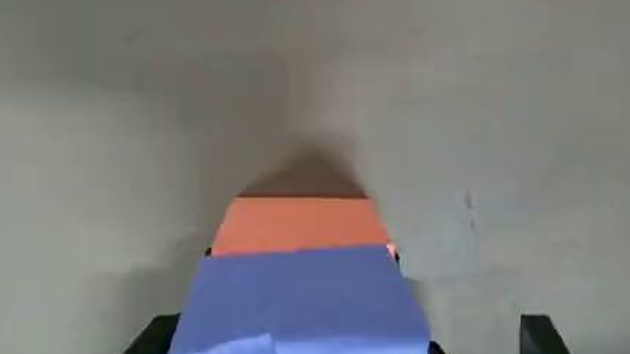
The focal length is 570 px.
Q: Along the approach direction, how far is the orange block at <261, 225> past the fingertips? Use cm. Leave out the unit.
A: 4.3
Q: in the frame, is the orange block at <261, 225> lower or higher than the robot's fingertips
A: Higher
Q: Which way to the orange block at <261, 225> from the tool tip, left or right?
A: left
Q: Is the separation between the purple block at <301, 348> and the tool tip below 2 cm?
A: Nope
